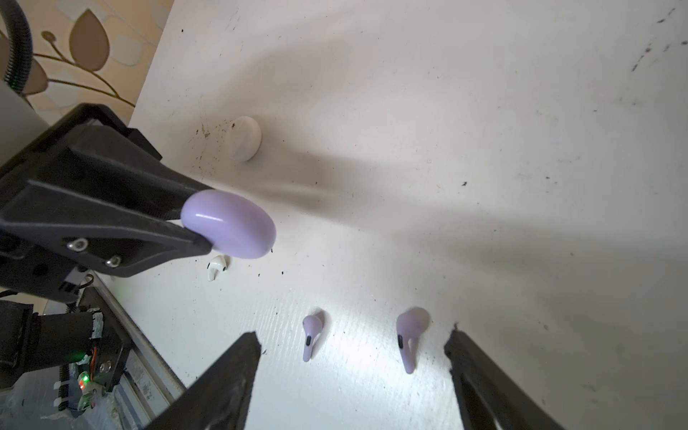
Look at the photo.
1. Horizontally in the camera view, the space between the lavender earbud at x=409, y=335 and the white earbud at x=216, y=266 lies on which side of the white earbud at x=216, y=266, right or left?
Right.
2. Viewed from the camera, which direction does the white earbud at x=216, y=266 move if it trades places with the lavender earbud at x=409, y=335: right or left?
Right.
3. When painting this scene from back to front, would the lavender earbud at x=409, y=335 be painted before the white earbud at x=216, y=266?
No.
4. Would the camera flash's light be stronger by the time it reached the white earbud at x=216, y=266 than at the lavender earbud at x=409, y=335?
No.
